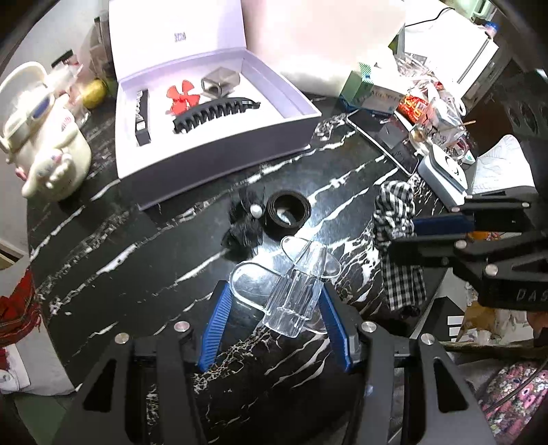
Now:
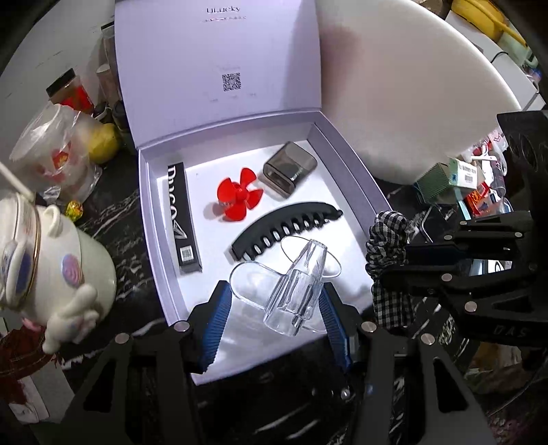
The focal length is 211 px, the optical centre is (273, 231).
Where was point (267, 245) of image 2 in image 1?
[198, 123]
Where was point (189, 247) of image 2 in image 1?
[143, 122]
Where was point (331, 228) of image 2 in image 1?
[251, 113]
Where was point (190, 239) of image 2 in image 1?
[145, 120]
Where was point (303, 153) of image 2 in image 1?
[230, 72]
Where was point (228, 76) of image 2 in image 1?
[177, 34]
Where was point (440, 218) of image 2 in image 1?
[370, 119]
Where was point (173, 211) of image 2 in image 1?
[137, 111]
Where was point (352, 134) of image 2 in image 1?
[272, 60]
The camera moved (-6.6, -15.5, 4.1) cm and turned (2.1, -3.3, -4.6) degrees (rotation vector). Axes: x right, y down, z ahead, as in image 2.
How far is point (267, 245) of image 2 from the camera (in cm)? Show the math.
Same point in image 1: (198, 123)
Lens distortion: too large to triangulate
Estimated depth ≈ 20.6 cm
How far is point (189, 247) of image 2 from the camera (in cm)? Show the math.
Same point in image 1: (143, 122)
Lens distortion: too large to triangulate
Estimated depth ≈ 17.6 cm
